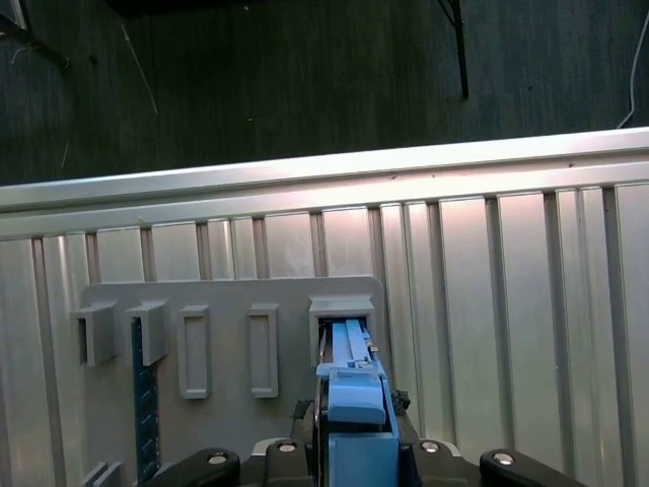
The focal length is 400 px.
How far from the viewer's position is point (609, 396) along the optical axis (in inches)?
10.65

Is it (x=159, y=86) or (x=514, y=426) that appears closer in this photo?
(x=514, y=426)

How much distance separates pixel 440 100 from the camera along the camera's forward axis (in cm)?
109.0

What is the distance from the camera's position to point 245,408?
26.9 centimetres

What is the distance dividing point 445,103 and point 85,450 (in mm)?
1093

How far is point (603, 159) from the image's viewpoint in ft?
0.887

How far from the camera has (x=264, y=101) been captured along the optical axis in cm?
109.7

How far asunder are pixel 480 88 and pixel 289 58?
0.530m

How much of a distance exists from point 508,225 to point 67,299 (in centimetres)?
31.0

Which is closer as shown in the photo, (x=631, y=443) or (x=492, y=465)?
(x=492, y=465)

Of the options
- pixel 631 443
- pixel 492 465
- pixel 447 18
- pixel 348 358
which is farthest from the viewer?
pixel 447 18

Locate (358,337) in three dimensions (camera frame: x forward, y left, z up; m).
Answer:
(0.197, -0.017, -0.044)

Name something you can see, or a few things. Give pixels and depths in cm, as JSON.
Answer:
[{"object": "bracket", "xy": [355, 406], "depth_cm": 11.5}, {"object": "fixture", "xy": [264, 304], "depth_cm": 26.7}]

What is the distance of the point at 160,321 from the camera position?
0.866ft

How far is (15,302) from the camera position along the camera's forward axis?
0.920ft

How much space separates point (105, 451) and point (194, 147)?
0.950m

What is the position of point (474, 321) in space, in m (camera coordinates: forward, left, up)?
(0.273, -0.102, -0.050)

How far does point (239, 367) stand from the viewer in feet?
0.881
